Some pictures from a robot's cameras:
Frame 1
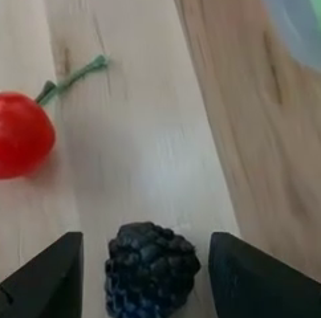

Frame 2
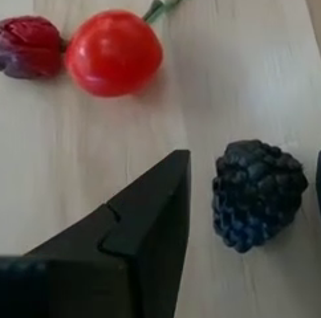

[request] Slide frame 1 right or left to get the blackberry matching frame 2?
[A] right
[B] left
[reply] A
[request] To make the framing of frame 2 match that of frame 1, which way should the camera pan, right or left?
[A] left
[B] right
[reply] B
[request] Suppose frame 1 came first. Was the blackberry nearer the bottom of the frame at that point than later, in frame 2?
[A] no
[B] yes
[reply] B
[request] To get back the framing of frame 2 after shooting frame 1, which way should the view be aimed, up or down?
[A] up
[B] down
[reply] B
